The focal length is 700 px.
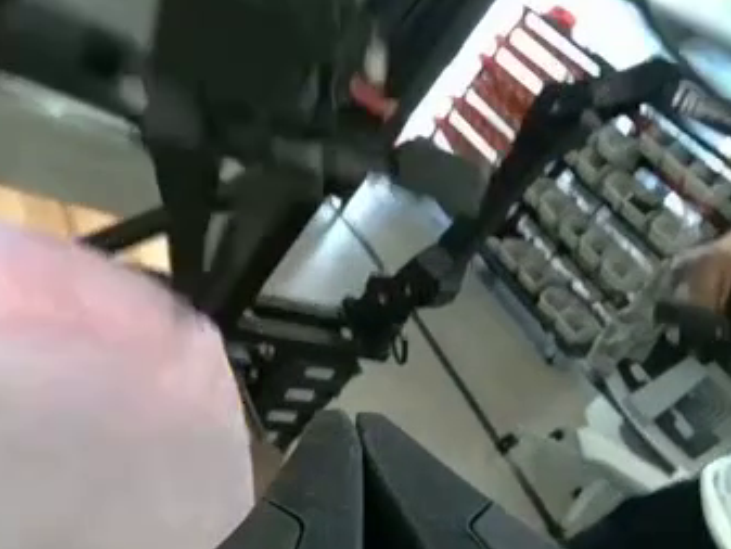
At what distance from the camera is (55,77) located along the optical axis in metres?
0.242

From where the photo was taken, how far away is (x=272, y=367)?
82.4 cm

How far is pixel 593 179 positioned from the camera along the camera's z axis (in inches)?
142.18

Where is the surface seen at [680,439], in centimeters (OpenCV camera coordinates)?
(98.2, 52.1, 226.1)

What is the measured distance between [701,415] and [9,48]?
2.356 meters

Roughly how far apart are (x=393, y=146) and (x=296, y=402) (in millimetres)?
663

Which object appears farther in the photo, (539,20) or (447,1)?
(539,20)

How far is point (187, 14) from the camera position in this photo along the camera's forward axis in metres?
0.207

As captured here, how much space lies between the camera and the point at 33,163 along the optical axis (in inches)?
87.20

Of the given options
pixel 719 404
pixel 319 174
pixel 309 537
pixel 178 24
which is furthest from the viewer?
pixel 719 404

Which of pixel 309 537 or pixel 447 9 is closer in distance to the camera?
pixel 309 537

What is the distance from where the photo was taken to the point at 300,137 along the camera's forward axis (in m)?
0.258

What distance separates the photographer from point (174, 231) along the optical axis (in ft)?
0.874

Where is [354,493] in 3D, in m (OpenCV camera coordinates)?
(-0.001, 0.023, 0.074)

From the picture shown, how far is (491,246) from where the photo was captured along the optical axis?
3871 mm

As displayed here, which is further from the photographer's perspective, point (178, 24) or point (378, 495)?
point (178, 24)

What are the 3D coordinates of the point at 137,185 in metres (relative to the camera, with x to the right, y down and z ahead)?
(-0.832, -0.323, 2.522)

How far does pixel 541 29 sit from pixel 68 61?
3941 mm

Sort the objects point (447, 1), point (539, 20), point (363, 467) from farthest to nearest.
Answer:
point (539, 20), point (447, 1), point (363, 467)

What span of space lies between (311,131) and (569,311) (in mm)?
3478

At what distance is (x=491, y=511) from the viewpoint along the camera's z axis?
71mm

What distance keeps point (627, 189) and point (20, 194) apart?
127.13 inches

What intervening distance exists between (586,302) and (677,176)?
703 mm
